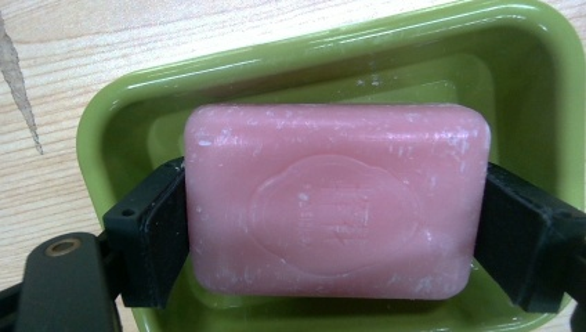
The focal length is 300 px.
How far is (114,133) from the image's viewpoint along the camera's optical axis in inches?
3.18

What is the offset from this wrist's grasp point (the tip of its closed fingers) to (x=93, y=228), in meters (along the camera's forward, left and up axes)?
(0.013, 0.093, -0.024)

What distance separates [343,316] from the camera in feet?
0.319

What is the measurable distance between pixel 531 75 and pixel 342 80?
4.9 centimetres

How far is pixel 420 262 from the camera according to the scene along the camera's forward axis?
0.073 metres

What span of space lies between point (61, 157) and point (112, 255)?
3.16 inches

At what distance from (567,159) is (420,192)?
3.9 cm

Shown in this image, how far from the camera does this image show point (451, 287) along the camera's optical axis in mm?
75

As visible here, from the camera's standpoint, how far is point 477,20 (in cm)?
6.7

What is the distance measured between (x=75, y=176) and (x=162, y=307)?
80 mm

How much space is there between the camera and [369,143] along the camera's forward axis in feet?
0.212

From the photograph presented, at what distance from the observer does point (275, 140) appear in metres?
0.066

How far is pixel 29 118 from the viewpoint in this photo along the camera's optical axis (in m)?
0.115

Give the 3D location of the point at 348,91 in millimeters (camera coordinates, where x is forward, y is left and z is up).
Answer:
(97, -18, 24)

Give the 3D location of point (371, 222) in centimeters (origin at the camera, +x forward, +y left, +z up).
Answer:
(7.1, -1.8, -1.3)

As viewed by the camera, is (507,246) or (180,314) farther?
(180,314)

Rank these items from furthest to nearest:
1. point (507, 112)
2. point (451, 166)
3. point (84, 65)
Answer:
point (84, 65) > point (507, 112) > point (451, 166)

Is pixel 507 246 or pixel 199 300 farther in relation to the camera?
pixel 199 300

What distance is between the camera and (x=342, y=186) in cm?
6.8

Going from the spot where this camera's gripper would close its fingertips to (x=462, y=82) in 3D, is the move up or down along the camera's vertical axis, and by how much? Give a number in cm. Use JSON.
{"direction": "up", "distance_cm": 2.9}

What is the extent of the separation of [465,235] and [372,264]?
0.076ft

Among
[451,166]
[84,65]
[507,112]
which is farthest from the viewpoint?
[84,65]

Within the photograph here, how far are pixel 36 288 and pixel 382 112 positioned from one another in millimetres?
73

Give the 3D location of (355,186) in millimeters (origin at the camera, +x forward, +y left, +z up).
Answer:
(68, -14, -4)

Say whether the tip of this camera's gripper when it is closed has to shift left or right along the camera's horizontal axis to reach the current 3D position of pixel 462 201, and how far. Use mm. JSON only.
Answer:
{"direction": "right", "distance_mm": 29}

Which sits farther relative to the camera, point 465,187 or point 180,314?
point 180,314

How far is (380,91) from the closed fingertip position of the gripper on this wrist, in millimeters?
35
